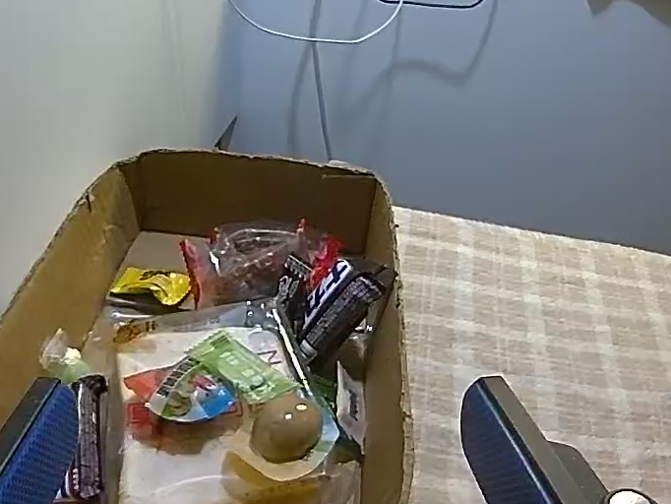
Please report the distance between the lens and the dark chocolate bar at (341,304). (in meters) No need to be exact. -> Approx. 0.29 meters.
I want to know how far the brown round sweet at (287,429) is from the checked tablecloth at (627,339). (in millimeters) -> Approx. 256 millimeters.
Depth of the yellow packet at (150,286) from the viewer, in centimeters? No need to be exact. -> Approx. 34 centimeters.
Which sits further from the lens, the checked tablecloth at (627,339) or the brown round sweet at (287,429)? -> The checked tablecloth.
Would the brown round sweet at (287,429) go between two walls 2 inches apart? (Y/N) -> Y.
